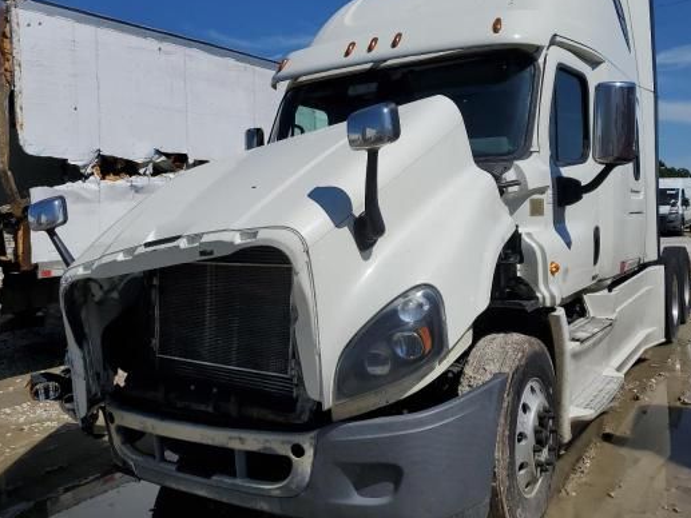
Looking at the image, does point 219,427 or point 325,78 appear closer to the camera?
point 219,427

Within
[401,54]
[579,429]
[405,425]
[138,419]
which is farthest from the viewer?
[579,429]

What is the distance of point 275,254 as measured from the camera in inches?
120

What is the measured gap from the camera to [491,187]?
348 centimetres

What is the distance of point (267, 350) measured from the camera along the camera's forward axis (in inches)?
122

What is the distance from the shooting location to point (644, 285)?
22.2 ft

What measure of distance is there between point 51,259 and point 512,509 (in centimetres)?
524

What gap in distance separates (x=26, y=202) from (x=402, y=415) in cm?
525

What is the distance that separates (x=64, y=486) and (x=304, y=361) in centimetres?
273

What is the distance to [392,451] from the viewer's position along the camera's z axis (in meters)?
2.77

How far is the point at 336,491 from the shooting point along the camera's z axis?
2.82m

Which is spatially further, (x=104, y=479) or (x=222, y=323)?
(x=104, y=479)

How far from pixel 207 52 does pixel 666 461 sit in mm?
6482

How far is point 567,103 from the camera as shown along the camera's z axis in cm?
443

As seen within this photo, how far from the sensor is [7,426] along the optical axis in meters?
5.88

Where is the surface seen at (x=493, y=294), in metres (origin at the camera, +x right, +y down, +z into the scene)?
(0.79, 0.19, 3.82)

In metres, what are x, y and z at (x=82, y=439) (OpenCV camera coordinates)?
(-2.01, 1.38, 5.48)

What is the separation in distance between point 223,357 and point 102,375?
0.77 m

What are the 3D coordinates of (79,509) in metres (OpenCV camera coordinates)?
(-1.59, 1.50, 4.30)

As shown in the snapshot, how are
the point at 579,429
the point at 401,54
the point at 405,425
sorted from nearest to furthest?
1. the point at 405,425
2. the point at 401,54
3. the point at 579,429

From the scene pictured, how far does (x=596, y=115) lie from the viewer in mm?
3877

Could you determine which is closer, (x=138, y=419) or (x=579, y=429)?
(x=138, y=419)

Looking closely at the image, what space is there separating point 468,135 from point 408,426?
192 centimetres
